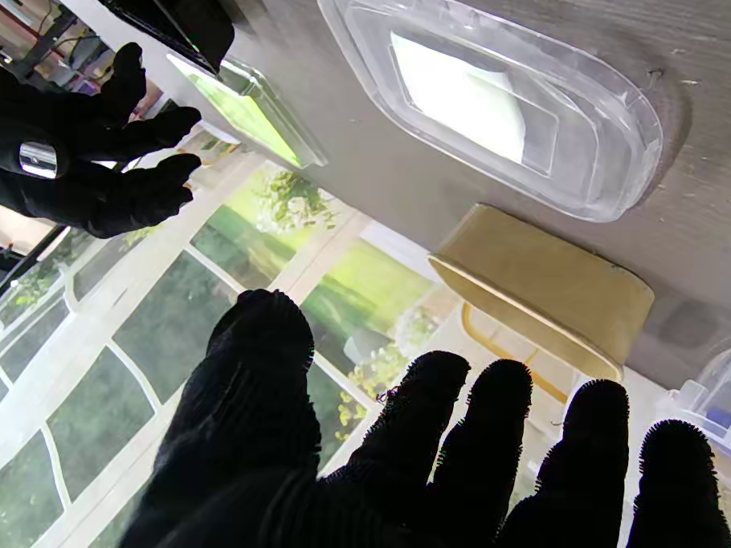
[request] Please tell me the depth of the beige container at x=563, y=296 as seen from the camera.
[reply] It's about 11.1 inches away.
